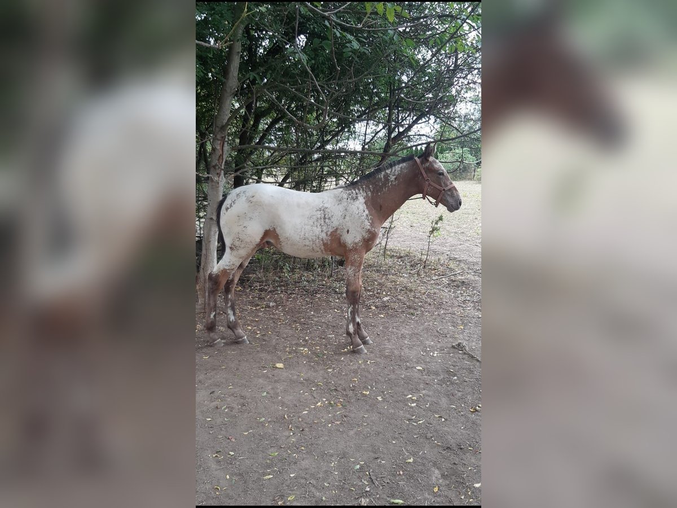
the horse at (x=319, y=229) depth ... 3.47 metres
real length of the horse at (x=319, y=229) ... 2.00 metres
